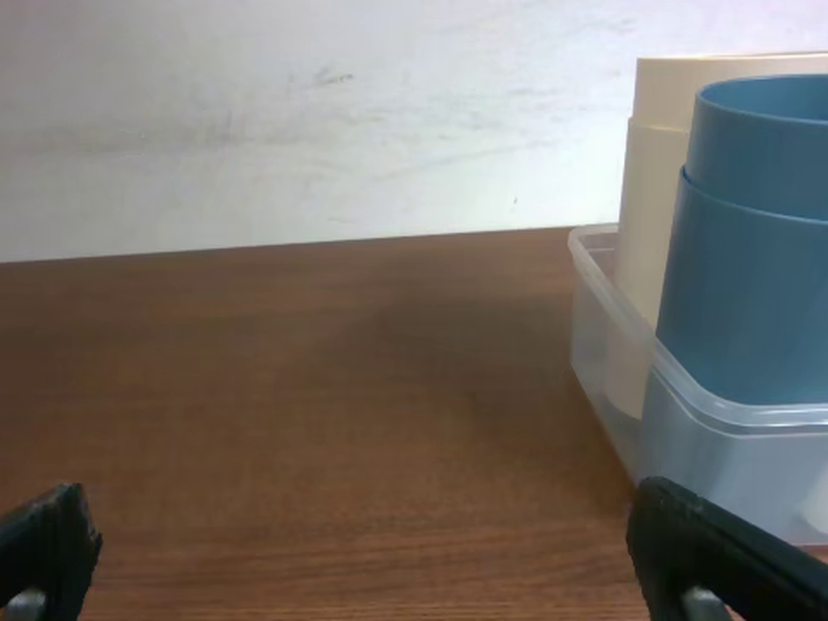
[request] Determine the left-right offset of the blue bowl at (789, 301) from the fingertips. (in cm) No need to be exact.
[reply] right 15 cm
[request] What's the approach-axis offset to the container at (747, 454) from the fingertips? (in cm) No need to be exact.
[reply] 10 cm
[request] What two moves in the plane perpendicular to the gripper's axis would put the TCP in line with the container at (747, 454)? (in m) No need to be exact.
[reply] right 0.15 m, down 0.08 m
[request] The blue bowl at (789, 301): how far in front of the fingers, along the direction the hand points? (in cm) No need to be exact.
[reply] 10 cm
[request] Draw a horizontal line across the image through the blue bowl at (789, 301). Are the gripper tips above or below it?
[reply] below
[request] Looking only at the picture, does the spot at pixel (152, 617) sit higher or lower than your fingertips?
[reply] lower
